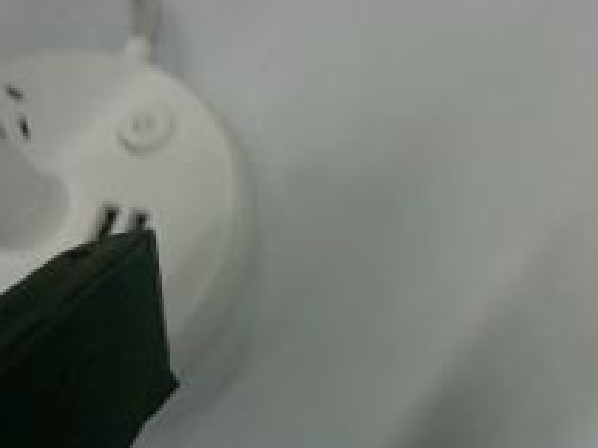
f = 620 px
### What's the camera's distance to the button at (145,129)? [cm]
19.0

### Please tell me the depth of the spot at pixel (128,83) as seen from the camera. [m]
0.198

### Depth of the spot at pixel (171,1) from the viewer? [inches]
9.9

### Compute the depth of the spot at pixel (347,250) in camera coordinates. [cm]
19.6

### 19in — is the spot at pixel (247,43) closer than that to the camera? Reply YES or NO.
YES

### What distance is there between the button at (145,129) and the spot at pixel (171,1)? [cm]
8.6

